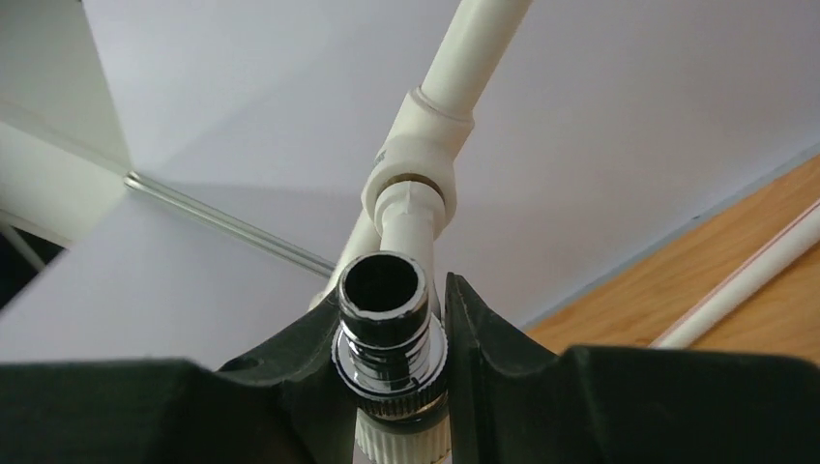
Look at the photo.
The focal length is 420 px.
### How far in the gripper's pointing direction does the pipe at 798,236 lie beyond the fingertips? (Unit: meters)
The pipe at 798,236 is 0.161 meters ahead.

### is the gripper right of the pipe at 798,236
nope

